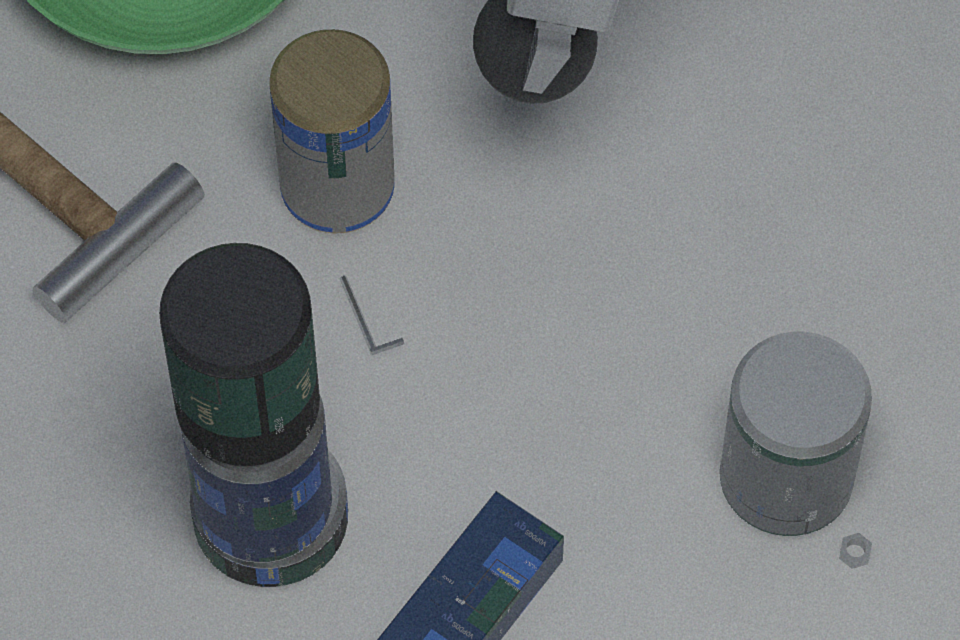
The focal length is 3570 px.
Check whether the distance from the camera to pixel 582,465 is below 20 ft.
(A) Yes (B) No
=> (A)
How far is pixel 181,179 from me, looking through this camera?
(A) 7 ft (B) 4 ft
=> (A)
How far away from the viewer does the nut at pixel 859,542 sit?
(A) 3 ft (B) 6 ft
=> (B)
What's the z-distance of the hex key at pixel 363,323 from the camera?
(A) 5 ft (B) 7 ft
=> (B)
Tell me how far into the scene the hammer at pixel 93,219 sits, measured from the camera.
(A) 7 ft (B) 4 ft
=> (A)
